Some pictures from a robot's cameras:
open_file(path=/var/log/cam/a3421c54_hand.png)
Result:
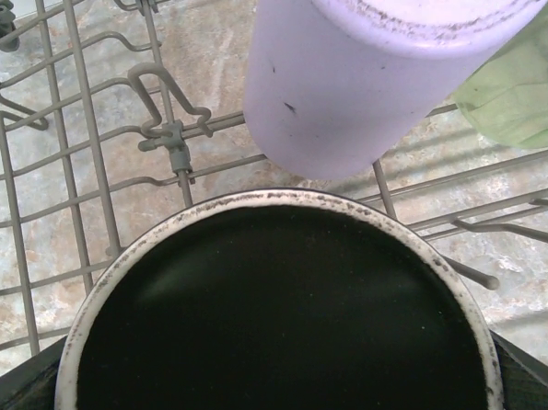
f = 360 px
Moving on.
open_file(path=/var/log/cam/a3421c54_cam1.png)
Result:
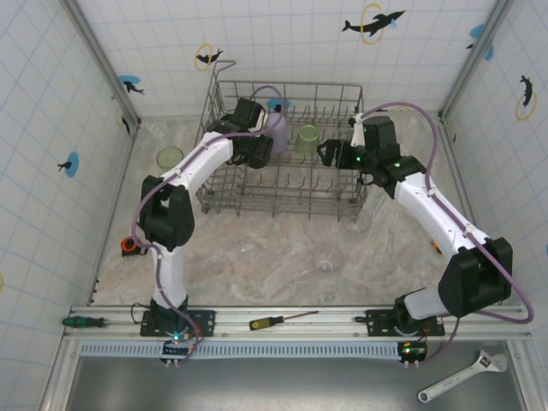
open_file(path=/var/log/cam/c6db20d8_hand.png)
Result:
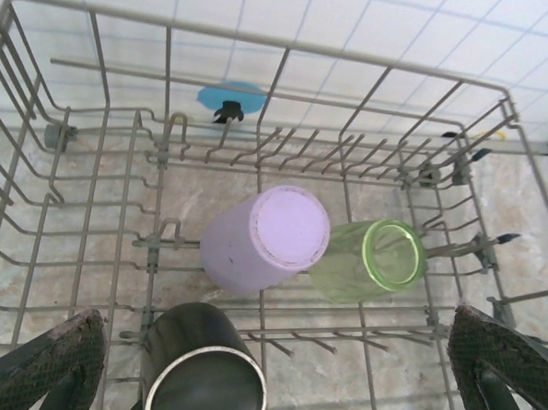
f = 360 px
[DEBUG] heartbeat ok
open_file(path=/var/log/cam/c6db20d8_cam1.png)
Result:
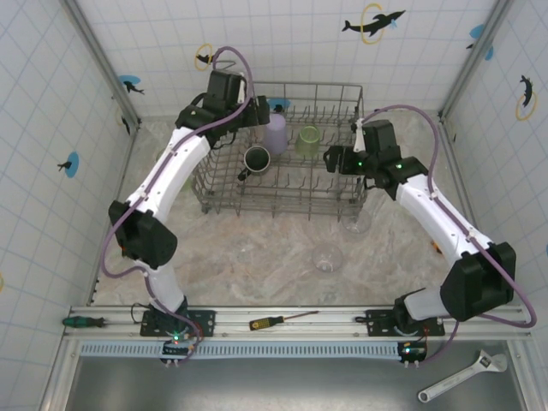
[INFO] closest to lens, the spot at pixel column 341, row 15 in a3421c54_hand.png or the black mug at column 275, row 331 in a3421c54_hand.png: the spot at pixel column 341, row 15 in a3421c54_hand.png
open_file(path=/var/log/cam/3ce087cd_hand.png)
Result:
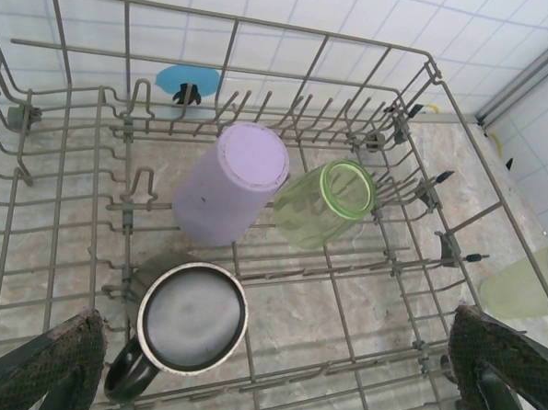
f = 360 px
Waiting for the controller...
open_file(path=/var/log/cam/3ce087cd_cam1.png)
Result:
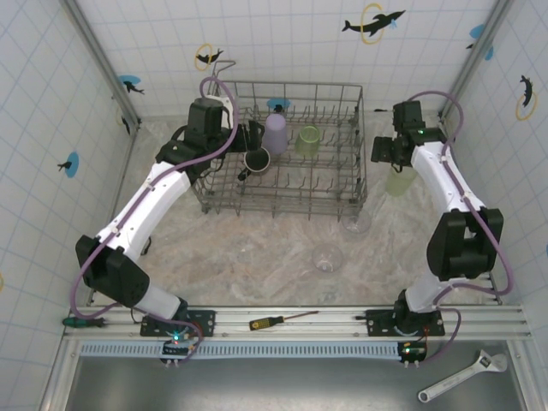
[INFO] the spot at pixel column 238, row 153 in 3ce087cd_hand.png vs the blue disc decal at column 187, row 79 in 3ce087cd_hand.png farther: the blue disc decal at column 187, row 79 in 3ce087cd_hand.png
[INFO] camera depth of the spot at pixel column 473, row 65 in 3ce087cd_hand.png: 63.3 cm
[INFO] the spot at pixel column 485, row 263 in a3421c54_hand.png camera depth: 22.4 cm
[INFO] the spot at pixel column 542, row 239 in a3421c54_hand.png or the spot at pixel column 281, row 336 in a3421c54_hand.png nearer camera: the spot at pixel column 281, row 336 in a3421c54_hand.png
